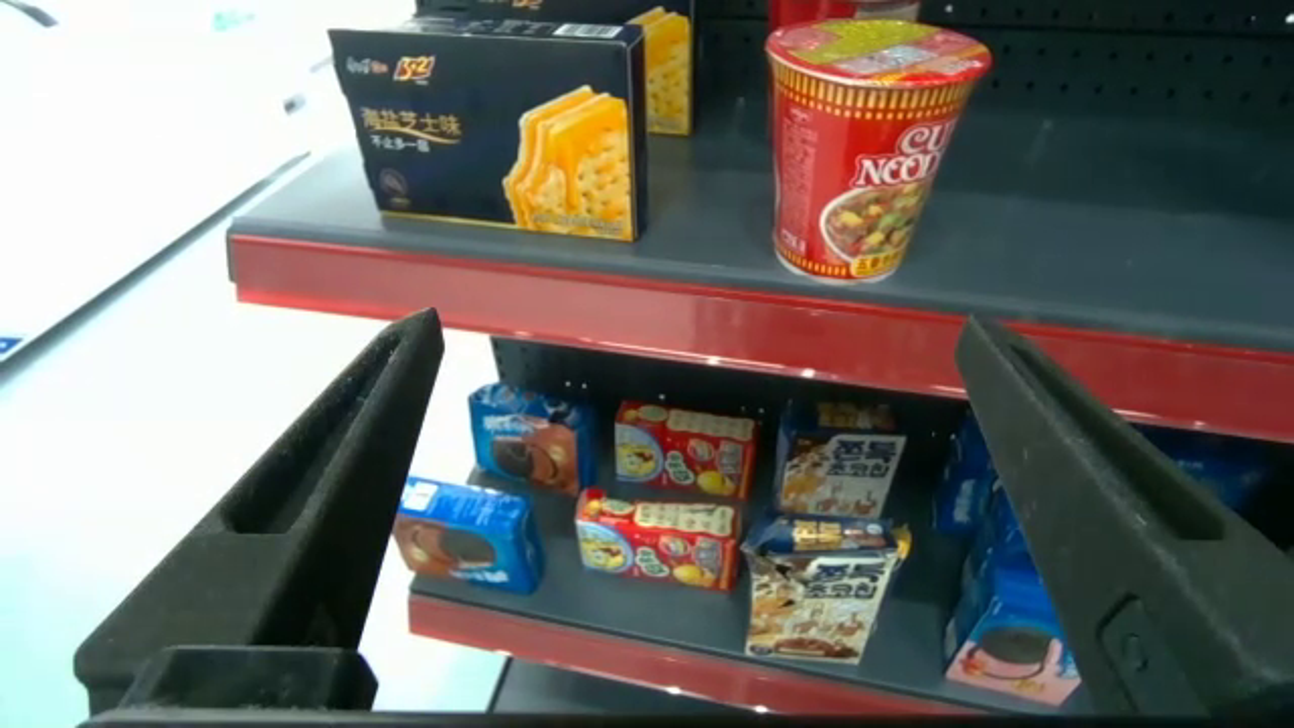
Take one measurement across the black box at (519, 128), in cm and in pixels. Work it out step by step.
Physical span ≈ 16.7 cm
Opposite edges: (353, 123), (644, 132)
Span in the image = √((644 - 353)² + (132 - 123)²) = 291 px
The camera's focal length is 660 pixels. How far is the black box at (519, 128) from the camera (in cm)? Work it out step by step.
Distance = focal length × physical span / span in the image = 660 × 16.7 / 291 = 37.9 cm
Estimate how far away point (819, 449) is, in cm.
61.3
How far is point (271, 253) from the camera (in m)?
0.404
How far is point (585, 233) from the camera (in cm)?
38.0
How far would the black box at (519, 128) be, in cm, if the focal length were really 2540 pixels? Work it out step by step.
Distance = focal length × physical span / span in the image = 2540 × 16.7 / 291 = 145.8 cm
